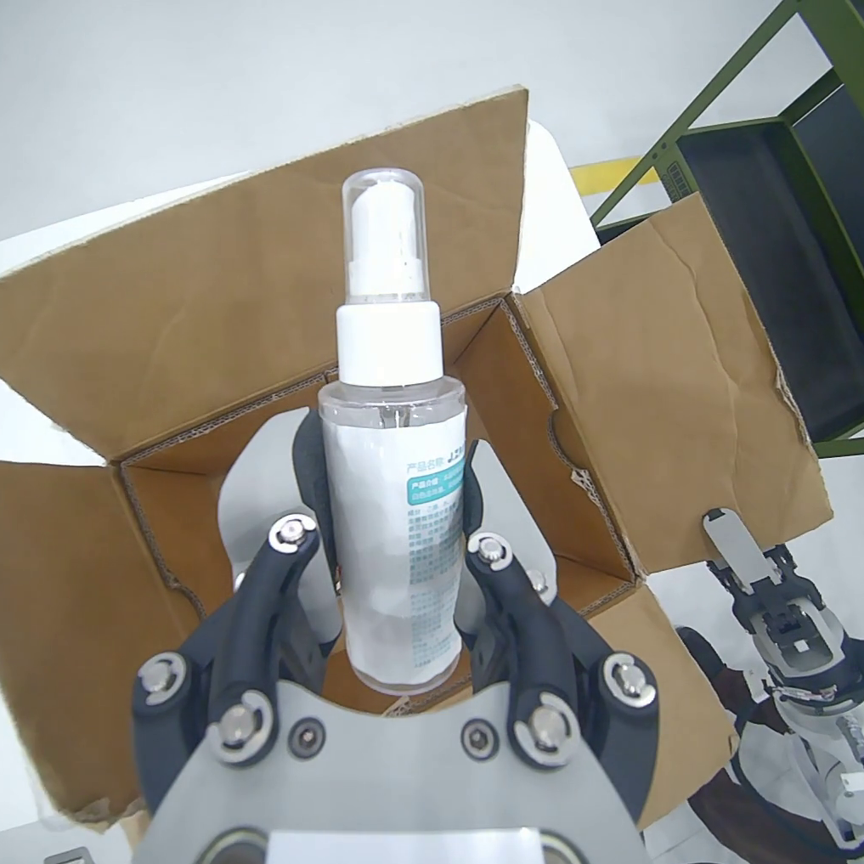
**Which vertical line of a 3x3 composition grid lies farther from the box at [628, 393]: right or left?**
Left.

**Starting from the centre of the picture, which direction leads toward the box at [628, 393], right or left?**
Right.

